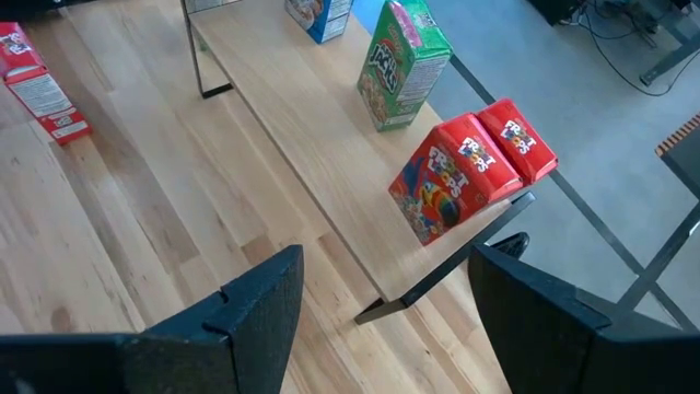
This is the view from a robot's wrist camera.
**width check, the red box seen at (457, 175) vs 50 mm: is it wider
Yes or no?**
yes

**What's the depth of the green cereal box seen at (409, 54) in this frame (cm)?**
31.7 cm

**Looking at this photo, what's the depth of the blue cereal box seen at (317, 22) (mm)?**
423 mm

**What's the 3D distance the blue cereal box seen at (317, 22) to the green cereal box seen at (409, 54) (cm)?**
16.3 cm

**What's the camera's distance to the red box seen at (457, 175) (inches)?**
11.2 in

